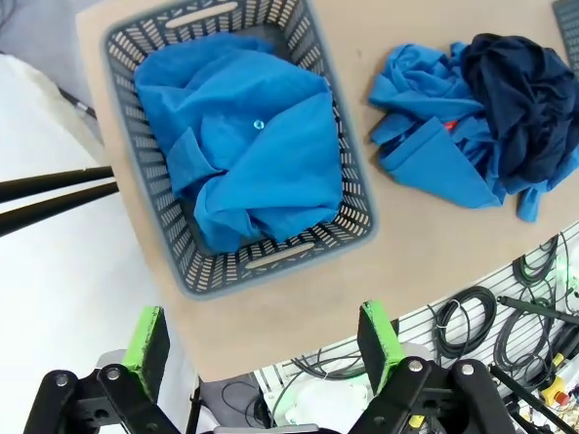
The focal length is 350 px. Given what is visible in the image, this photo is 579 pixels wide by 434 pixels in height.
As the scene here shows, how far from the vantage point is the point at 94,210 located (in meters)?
0.93

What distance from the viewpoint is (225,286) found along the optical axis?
0.37 m

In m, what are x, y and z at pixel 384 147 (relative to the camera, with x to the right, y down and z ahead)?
(0.131, -0.095, 0.472)

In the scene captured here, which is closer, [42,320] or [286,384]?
[42,320]

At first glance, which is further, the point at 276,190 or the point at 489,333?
the point at 489,333

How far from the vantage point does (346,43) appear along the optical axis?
0.45 meters

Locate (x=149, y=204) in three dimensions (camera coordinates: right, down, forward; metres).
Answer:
(-0.137, -0.012, 0.330)

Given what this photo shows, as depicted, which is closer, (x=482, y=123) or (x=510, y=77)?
(x=510, y=77)

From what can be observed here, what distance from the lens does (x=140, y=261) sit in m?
0.97

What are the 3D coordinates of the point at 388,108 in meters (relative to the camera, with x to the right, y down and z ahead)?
(0.136, -0.149, 0.461)

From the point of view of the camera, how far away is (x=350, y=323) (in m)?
0.53

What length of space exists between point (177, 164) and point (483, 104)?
0.37 metres

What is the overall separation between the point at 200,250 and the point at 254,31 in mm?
302

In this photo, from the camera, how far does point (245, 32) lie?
1.384 ft

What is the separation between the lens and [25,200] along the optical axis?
66.4cm

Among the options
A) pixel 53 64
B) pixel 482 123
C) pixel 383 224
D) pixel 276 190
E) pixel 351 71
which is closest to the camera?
pixel 276 190

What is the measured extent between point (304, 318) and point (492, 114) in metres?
0.38

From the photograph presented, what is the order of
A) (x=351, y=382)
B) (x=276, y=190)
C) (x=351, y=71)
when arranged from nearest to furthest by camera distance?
1. (x=276, y=190)
2. (x=351, y=71)
3. (x=351, y=382)

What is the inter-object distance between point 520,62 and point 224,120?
375 millimetres

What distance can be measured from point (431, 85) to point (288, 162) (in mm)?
234

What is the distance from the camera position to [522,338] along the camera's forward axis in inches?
31.27

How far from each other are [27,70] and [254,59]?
1322mm

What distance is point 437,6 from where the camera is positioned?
0.46m
